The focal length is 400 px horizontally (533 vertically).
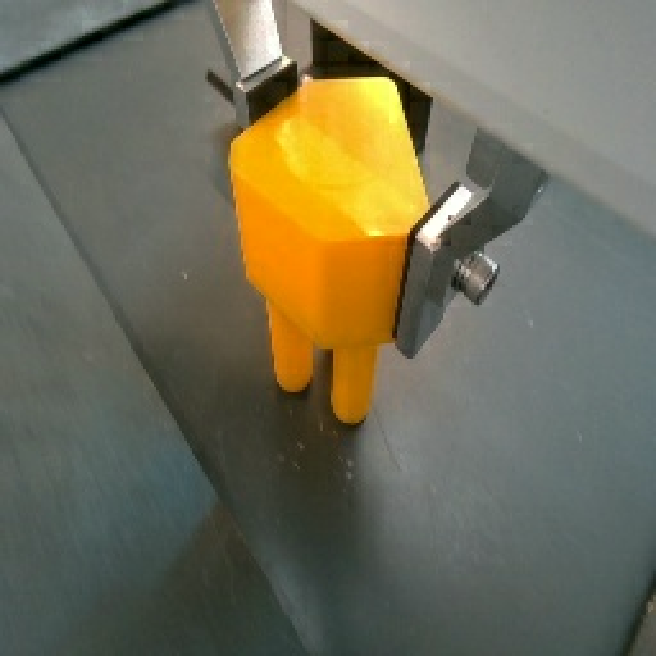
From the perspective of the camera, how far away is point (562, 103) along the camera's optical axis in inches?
2.50

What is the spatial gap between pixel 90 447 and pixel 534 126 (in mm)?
160

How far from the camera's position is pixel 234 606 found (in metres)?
0.140

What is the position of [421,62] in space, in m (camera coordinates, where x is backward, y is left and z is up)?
(-0.079, -0.020, 0.040)

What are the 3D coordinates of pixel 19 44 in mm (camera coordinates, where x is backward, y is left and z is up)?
(-348, 264, 186)

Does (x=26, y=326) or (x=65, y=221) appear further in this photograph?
(x=65, y=221)

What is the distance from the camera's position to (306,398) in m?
0.204

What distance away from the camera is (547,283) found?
237 millimetres

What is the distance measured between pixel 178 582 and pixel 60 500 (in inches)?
1.71

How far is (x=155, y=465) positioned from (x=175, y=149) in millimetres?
203

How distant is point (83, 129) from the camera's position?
313mm

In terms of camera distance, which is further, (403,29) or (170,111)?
(170,111)

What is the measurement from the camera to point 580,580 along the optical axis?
16.4 centimetres

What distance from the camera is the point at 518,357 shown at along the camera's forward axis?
0.213 m

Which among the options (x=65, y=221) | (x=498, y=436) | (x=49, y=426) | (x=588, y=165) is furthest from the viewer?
(x=65, y=221)

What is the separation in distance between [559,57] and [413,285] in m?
0.058

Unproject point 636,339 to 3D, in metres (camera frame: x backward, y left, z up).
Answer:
(-0.217, -0.174, -0.005)

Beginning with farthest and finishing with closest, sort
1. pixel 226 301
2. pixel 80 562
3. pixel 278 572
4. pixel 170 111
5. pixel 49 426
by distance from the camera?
pixel 170 111
pixel 226 301
pixel 278 572
pixel 49 426
pixel 80 562

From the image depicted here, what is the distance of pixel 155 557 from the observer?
13.5 centimetres

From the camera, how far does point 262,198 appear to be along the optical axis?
0.122 meters

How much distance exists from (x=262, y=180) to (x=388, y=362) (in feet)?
0.380

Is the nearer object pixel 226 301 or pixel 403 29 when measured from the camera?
pixel 403 29

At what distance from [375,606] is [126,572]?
9.4cm
